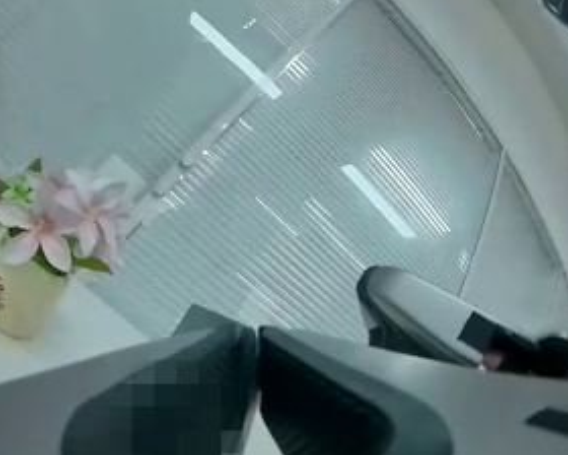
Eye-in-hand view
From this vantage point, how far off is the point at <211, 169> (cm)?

The point at <211, 169> sits about 75.2cm away.

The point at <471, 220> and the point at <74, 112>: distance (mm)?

Roughly 1475mm in a straight line.

